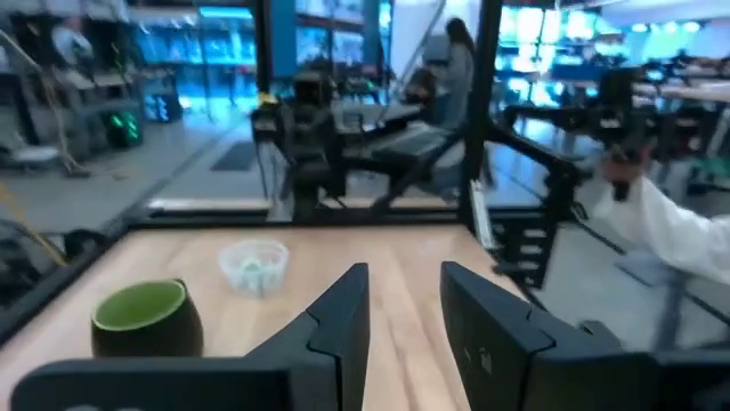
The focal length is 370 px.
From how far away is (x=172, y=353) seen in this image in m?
0.37

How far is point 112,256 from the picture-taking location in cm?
66.5

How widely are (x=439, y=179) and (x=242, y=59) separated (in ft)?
17.20

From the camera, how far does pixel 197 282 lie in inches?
23.58

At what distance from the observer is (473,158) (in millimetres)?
785

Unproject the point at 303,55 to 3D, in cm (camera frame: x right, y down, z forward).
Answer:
(-22.0, -52.8, 126.3)

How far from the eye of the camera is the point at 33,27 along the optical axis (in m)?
3.86

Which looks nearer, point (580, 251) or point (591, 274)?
point (591, 274)

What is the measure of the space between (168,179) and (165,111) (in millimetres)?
2468

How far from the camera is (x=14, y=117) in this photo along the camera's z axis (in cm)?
386.5

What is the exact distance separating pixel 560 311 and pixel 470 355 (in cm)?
210.0

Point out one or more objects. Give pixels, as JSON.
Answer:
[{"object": "mug", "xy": [143, 320]}]

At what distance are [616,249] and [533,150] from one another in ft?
6.58

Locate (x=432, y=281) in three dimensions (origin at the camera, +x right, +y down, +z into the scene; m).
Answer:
(0.110, 0.122, 0.624)

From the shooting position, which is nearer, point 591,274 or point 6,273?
point 6,273

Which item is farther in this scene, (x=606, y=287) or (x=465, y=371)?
(x=606, y=287)

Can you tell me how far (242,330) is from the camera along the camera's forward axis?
0.50 meters

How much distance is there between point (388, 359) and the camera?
458mm
